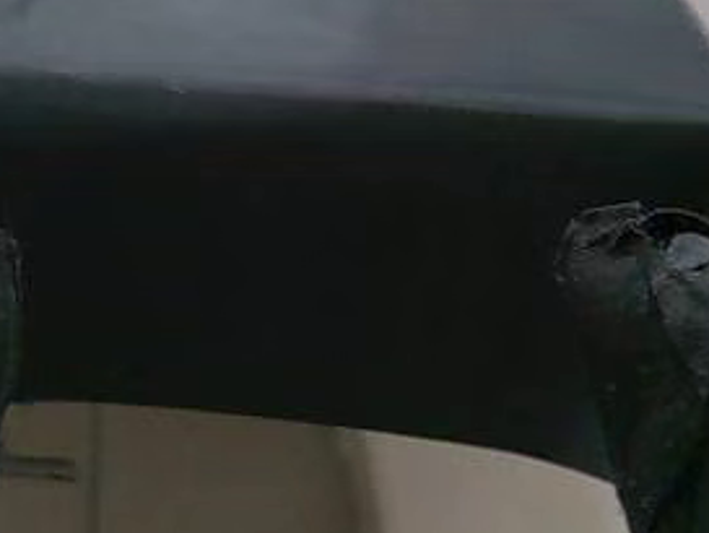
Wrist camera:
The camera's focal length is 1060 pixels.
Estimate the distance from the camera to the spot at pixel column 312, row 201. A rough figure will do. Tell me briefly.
29 centimetres or so.
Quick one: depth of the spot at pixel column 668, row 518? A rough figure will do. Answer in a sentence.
The spot at pixel column 668, row 518 sits about 9 centimetres away.
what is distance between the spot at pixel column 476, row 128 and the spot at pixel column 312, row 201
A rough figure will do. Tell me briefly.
Roughly 5 centimetres.
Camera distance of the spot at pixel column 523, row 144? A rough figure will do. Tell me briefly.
The depth is 29 centimetres.
